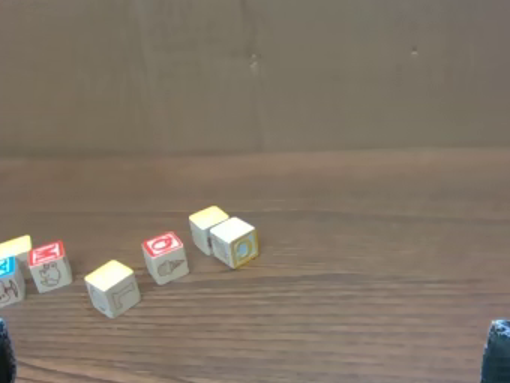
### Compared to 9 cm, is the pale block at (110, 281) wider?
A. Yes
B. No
B

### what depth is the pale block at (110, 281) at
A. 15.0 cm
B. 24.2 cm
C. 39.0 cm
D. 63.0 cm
C

